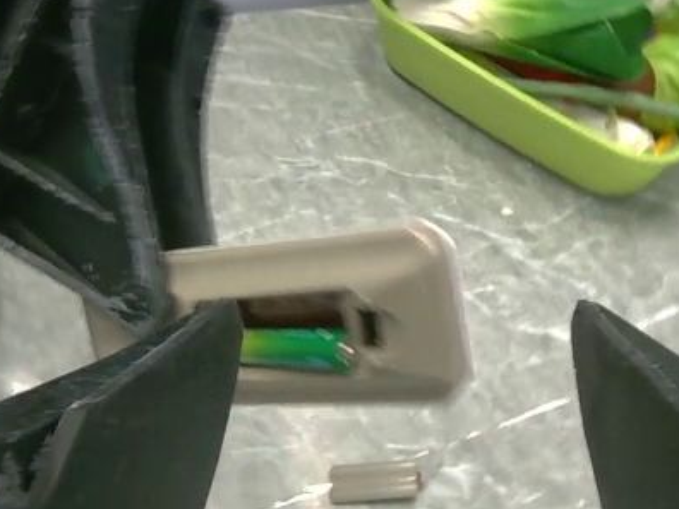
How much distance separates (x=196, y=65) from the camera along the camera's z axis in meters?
0.247

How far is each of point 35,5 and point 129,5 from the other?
26mm

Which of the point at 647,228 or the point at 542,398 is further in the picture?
the point at 647,228

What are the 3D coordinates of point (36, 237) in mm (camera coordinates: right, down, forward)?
(-95, -6, 227)

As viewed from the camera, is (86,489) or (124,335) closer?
(86,489)

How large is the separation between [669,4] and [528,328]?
1.294 ft

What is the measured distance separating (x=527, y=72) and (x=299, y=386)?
47.9 centimetres

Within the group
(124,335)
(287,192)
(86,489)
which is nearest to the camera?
(86,489)

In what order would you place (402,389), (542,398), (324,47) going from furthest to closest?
(324,47)
(542,398)
(402,389)

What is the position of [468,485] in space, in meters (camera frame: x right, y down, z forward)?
(0.087, 0.156, 0.449)

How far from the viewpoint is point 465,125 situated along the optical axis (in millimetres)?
661

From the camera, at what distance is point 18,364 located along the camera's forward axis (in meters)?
0.482

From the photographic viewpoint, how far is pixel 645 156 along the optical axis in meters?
0.540

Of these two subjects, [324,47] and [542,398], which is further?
[324,47]

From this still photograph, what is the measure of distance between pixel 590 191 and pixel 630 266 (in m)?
0.083

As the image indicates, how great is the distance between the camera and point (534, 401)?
0.489 metres

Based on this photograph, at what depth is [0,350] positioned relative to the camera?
48.7cm

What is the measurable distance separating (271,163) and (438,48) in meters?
0.183

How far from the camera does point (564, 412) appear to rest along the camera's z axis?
1.594 feet

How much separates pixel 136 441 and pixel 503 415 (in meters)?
0.415

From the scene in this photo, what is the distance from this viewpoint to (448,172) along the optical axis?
621 millimetres

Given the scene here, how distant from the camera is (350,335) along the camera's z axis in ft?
0.597

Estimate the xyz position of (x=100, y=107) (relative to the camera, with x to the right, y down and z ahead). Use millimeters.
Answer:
(-70, -44, 209)
